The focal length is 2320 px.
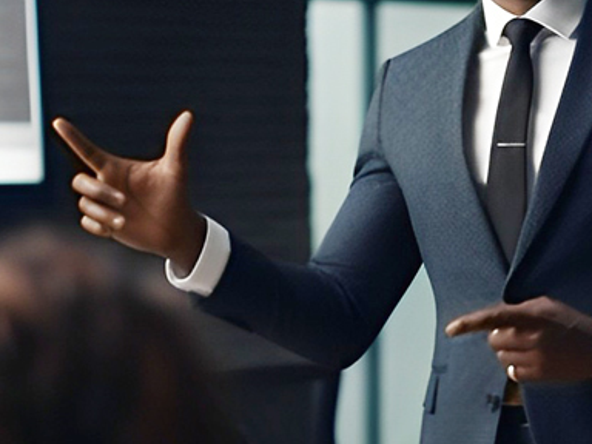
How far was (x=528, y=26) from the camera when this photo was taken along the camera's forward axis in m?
2.80

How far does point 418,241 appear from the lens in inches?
113

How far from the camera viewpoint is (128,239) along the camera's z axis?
262 cm

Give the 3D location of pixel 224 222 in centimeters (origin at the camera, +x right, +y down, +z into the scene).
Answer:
(-23, 0, 746)

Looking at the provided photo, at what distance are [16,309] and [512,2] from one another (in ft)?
5.88

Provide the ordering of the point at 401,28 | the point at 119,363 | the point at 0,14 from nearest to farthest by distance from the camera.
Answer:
the point at 119,363, the point at 0,14, the point at 401,28

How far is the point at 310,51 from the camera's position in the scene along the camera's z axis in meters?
8.40

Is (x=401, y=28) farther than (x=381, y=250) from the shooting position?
Yes

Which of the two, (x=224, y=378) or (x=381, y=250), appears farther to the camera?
(x=381, y=250)

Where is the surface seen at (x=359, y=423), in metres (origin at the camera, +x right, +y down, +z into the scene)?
(0.25, 0.79, 9.15)

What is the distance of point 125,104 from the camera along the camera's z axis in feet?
23.5

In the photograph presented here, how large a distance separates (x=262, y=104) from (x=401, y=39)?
1809 millimetres

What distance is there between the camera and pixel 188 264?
2.65m

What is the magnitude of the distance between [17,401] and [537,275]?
170cm

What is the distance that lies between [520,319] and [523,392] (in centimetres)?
27

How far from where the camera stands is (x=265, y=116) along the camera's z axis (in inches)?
300

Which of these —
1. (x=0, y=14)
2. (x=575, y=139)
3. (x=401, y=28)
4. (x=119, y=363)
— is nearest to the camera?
(x=119, y=363)

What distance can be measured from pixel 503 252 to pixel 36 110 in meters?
3.83

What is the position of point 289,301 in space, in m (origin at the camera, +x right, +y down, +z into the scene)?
(-0.01, 0.10, 2.80)

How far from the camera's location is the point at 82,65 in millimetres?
7025

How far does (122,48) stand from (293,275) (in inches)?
172

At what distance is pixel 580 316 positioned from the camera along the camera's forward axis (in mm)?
2462

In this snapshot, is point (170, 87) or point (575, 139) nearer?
point (575, 139)
